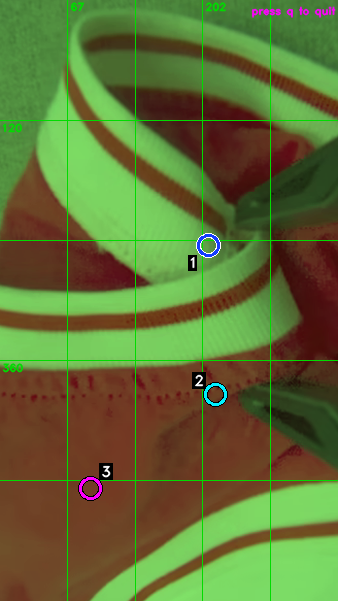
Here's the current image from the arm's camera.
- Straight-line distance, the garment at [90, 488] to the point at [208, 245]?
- As the crow flies, the garment at [90, 488] to the point at [208, 245] is 64 mm.
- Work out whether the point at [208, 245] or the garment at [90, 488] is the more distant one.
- Between the point at [208, 245] and the garment at [90, 488], the one lying at greater depth is the garment at [90, 488].
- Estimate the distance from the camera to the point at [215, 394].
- The distance from the camera to the point at [215, 394] is 97 mm.
